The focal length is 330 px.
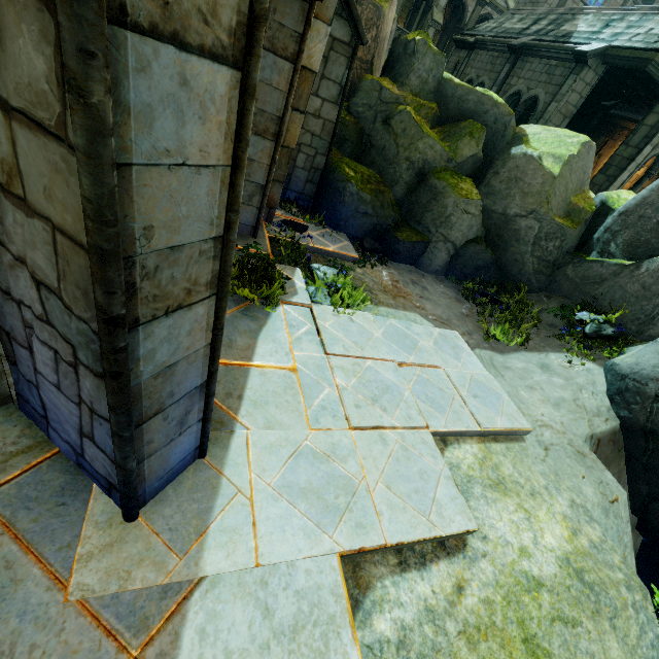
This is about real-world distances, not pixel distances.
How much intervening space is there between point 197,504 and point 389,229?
767 centimetres

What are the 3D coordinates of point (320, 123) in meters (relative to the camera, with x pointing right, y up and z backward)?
(-0.20, 4.78, -7.63)

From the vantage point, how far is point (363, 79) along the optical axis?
29.3 ft

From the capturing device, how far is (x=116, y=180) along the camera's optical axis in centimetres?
110

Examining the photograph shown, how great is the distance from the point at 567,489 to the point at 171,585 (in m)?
5.10

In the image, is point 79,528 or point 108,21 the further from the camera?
point 79,528

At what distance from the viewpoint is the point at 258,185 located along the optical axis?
18.9ft

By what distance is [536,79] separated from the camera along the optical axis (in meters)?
13.6

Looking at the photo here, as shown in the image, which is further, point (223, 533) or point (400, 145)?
point (400, 145)

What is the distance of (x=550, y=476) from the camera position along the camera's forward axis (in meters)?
4.73

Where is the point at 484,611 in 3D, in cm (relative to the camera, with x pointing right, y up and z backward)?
(141, -257, -301)

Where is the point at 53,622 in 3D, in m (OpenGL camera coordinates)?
(-1.56, -1.65, -1.86)

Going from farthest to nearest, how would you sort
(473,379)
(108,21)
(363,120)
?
1. (363,120)
2. (473,379)
3. (108,21)

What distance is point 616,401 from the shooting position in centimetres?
597

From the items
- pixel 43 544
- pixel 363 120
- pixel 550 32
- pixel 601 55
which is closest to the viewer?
pixel 43 544

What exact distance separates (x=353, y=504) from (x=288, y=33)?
6107mm

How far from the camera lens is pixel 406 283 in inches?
314

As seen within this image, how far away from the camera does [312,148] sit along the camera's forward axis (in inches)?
314

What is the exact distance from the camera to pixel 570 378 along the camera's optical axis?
649 centimetres

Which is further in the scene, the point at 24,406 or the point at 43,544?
the point at 24,406

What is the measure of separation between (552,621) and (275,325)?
169 inches

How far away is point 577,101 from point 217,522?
17.4 metres

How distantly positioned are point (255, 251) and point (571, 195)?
8.54m
